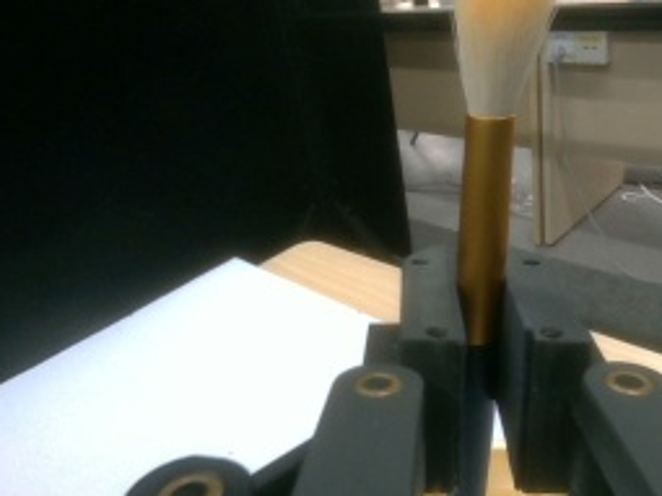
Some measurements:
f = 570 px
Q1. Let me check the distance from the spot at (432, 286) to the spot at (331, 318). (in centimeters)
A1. approx 41.9cm

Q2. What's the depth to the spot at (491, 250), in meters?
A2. Roughly 0.089m from the viewpoint.

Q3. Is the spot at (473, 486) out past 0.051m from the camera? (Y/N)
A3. Y.

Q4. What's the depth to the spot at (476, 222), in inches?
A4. About 3.5in.

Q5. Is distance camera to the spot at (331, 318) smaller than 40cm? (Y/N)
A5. N.

